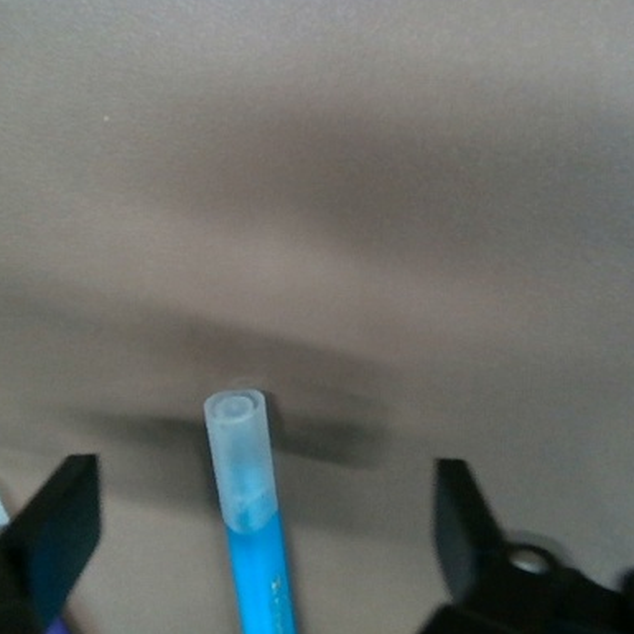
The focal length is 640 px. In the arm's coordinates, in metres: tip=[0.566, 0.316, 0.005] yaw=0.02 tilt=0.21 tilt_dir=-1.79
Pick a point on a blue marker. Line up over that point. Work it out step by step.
Blue marker: at (251, 519)
Spot straight below the gripper: (274, 473)
Offset right in the picture ~ -0.006 m
Offset up in the picture ~ -0.013 m
Picture right, in the arm's axes = (cos(yaw), sin(yaw)) = (cos(0.02), sin(0.02)) = (1.000, 0.020)
Picture up, in the arm's axes = (-sin(yaw), cos(yaw)) = (-0.020, 1.000)
Move = offset right * picture right + offset up * picture up = -0.006 * (1.000, 0.020) + (-0.013) * (-0.020, 1.000) = (-0.006, -0.013) m
New position = tip + move = (0.566, 0.316) + (-0.006, -0.013) = (0.560, 0.303) m
Length of the move = sqrt((-0.006)**2 + (-0.013)**2) = 0.014 m
Lined up before moving (within 0.02 m)? 0.014 < 0.02, so yes
